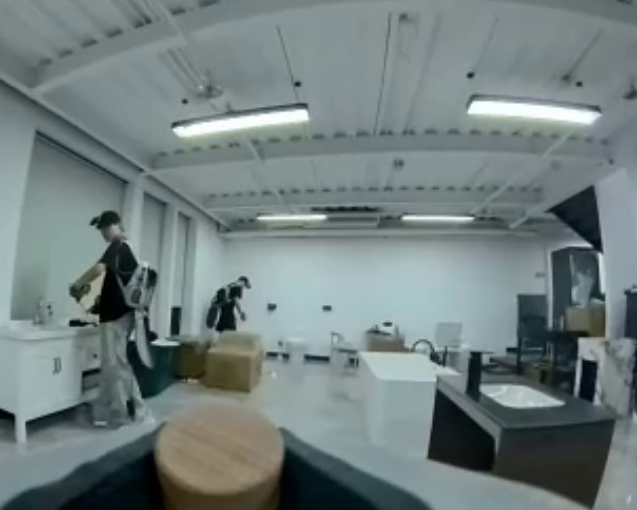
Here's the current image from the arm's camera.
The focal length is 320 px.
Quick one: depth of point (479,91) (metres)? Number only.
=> 2.75
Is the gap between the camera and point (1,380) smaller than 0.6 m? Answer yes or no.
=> no
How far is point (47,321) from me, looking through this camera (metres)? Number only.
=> 2.05
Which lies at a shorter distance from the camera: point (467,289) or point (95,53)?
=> point (95,53)
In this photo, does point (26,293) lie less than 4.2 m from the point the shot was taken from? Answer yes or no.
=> yes
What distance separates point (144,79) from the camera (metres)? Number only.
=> 2.25
